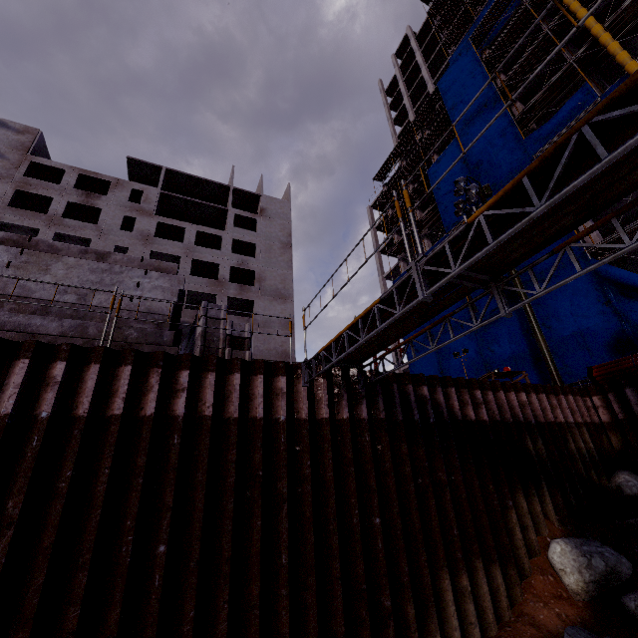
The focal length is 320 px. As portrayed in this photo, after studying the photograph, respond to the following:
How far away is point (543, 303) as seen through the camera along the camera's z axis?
19.4m

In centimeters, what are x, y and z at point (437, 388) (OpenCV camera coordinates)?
(325, 191, 878)

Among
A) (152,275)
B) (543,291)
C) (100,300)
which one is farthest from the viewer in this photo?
(152,275)

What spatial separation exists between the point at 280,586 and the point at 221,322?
208 inches

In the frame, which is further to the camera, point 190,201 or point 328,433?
point 190,201

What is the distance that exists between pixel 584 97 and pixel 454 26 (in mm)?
27954

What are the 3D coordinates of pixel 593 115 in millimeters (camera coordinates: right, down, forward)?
(2102, -1560, 2441)

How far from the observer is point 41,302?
6.42 m

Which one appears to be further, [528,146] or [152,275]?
[528,146]

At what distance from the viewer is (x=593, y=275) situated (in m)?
17.2

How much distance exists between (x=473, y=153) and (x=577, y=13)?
8967mm

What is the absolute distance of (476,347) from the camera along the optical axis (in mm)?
23469

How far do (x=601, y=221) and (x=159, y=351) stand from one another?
7045 mm

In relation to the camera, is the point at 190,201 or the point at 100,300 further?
the point at 190,201

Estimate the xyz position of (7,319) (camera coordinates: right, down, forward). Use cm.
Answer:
(-587, 1, 602)

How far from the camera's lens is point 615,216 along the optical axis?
3461mm

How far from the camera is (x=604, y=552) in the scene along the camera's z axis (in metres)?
6.88

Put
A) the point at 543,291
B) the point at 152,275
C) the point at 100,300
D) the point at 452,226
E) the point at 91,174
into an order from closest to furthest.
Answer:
the point at 543,291 → the point at 100,300 → the point at 152,275 → the point at 452,226 → the point at 91,174

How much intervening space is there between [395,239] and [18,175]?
128 ft

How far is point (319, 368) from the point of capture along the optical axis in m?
7.57

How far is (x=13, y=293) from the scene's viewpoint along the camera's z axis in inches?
247

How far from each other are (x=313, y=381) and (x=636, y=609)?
7339mm

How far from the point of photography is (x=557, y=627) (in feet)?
20.8
